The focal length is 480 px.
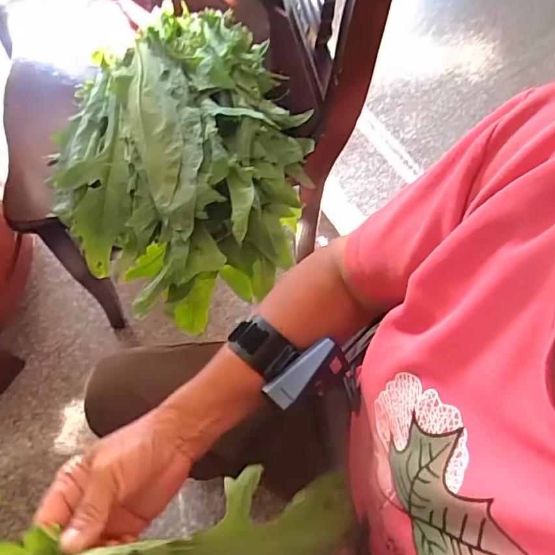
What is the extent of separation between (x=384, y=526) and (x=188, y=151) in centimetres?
40.0

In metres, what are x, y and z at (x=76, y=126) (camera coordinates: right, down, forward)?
(-0.263, -0.198, 0.624)

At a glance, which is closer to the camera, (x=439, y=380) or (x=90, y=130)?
(x=439, y=380)

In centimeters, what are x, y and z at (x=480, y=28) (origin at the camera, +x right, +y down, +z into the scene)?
(50.2, -61.7, 119.3)

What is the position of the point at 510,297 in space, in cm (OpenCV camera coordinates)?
(11.1, 0.9, 23.1)

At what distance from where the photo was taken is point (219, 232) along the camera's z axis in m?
0.529

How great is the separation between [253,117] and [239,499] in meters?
0.403

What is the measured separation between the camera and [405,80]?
117.3 centimetres

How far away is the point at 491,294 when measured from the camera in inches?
9.37

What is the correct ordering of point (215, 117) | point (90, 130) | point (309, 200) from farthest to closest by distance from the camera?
point (309, 200) → point (90, 130) → point (215, 117)

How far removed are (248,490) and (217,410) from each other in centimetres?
7.0

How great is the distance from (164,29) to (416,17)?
0.831 metres

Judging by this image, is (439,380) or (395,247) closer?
(439,380)

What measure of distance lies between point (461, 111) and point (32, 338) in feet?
3.538

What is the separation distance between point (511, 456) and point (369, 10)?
394 millimetres

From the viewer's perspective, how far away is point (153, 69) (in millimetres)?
570

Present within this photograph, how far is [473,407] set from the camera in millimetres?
256

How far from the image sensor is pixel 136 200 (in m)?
0.545

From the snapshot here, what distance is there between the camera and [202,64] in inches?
21.50

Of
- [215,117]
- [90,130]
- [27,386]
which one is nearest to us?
[215,117]

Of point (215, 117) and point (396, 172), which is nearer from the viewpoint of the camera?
point (215, 117)

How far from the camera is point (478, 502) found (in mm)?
239

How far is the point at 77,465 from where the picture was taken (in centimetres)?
33.5
